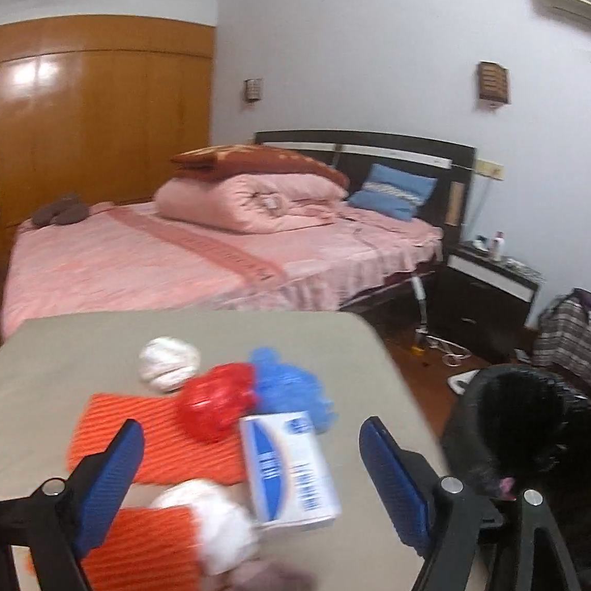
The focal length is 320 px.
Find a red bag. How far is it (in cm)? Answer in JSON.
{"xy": [212, 401], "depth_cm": 24.0}
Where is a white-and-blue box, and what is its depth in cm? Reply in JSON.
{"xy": [290, 481], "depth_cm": 20.4}
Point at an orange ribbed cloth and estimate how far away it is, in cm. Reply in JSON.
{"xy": [175, 457], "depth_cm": 23.4}
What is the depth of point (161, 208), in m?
1.36
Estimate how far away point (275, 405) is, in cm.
27.6
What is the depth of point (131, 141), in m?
2.54
